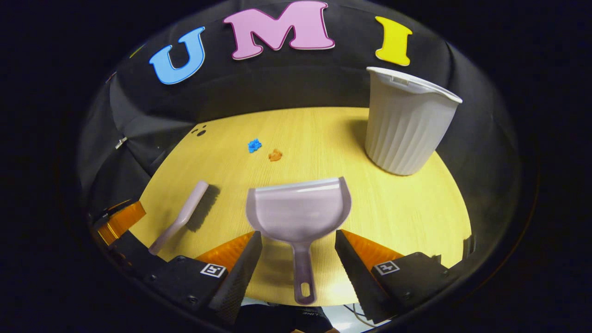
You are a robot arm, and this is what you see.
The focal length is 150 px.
Measured in 3D, the distance from the desk near (393, 203) to point (200, 108) is 86.1 centimetres.
Looking at the desk near (393, 203) and the bin near (407, 125), the camera sits closer to the bin.
Between point (306, 206) and the bin near (407, 125), the distance is 25.7 centimetres.
In the real scene, point (398, 103) and point (355, 143) are separated by 23.6 centimetres, point to point.
The picture puts point (419, 172) at a depth of 30.0 centimetres.
Looking through the camera, point (329, 184) is about 29.8 centimetres away.
Measured from the camera, point (306, 206) is 27.7 centimetres away.
The camera's distance to point (355, 143) comes out to 41.2 centimetres.
